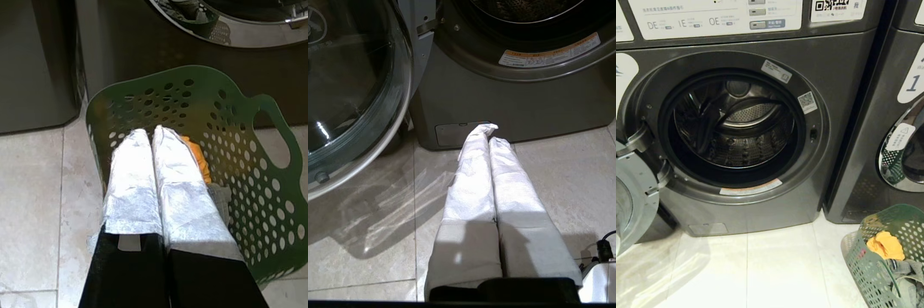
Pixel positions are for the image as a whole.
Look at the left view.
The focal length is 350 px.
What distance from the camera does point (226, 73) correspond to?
29.89 inches

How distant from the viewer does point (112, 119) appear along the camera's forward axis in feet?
2.208

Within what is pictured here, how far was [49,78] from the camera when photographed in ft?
2.496

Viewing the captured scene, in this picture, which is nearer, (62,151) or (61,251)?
(61,251)

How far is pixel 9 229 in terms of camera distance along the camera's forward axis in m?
0.775

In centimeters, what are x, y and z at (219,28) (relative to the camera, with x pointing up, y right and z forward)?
(22.5, 11.7, 64.6)

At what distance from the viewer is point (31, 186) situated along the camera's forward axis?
835mm

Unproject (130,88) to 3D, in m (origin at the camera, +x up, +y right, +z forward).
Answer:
(0.119, -0.042, 0.634)

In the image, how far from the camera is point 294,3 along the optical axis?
0.634m

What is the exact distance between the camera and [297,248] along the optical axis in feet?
1.744

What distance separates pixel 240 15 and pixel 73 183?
51.4cm

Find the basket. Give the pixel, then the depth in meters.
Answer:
(251, 175), 0.633 meters

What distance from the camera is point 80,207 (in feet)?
2.682

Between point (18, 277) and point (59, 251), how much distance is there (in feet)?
0.324

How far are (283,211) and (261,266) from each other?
13.0 centimetres

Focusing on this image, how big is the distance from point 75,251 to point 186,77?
1.424 feet

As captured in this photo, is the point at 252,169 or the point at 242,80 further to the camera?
the point at 242,80

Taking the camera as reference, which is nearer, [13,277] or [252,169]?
[252,169]
